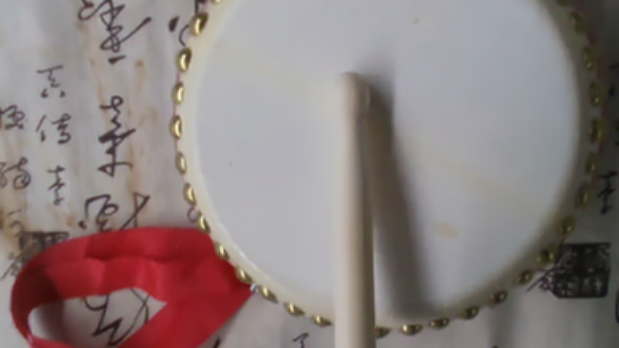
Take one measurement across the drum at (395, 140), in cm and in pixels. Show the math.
Real size ≈ 16.1 cm
Endpoints: (174, 140), (600, 140)
Apparent size = 600 - 174 = 426 px
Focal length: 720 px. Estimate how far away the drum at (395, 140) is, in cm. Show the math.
Depth = focal length · real size / apparent size = 720 · 16.1 / 426 = 27.2 cm
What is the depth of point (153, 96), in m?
0.39
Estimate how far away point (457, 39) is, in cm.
25.4
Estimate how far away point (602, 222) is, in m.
0.38
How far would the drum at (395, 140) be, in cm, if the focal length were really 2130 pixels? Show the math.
Depth = focal length · real size / apparent size = 2130 · 16.1 / 426 = 80.5 cm
